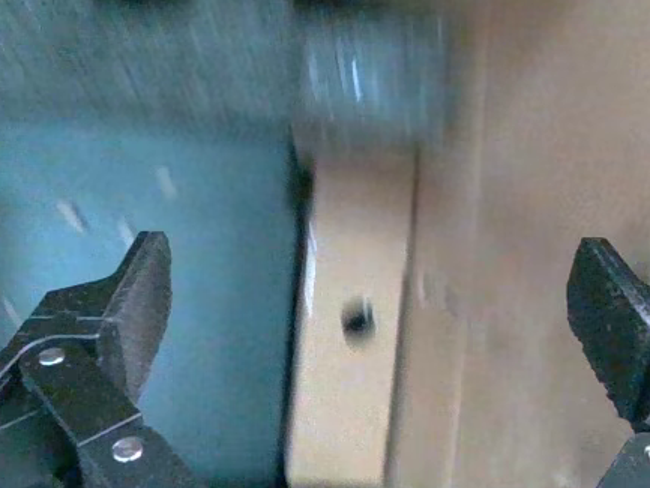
The z-distance from the camera to pixel 96,161 is 0.320 metres.
The Euclidean distance from pixel 105,254 to pixel 96,161 measures 0.047 metres.
The camera depth at pixel 44,209 is 0.323 metres.
Looking through the camera, pixel 146,168 is about 0.323 metres away.
The real-world distance between pixel 44,209 and pixel 146,168 is approximately 0.054 metres.
From the lens, pixel 237,278 is about 0.337 metres away.
